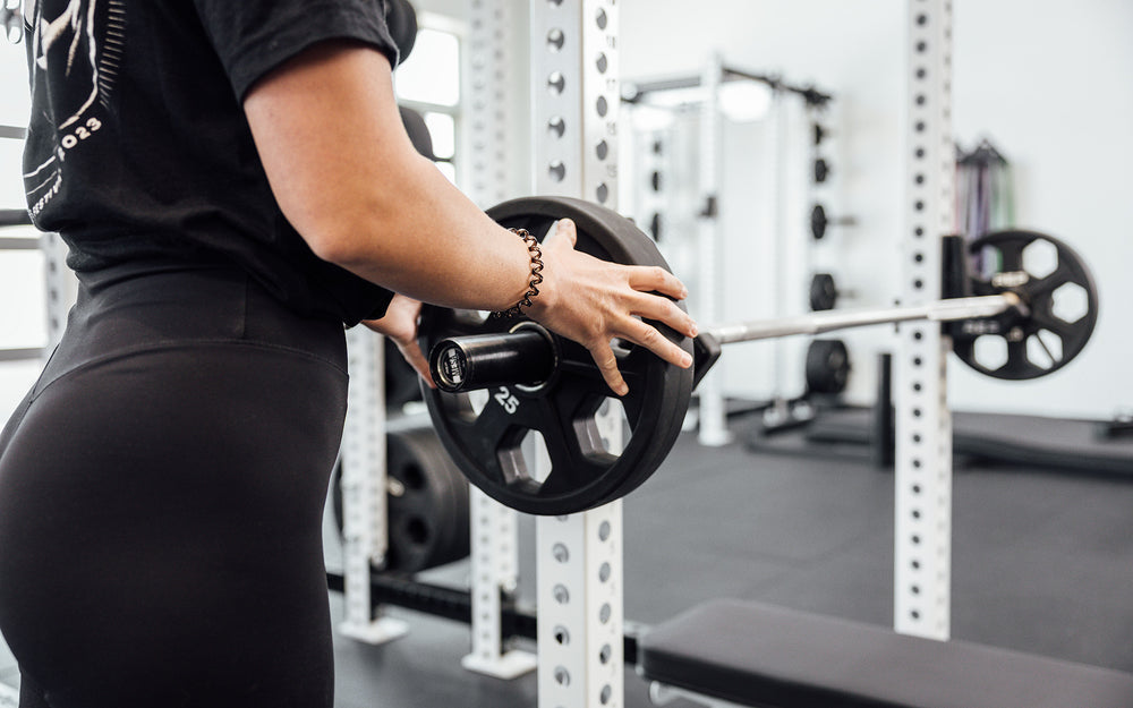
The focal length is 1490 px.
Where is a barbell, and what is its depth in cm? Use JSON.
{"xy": [569, 387], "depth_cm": 223.2}
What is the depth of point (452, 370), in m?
2.013
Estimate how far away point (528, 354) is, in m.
2.137
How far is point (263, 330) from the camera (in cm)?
176.8
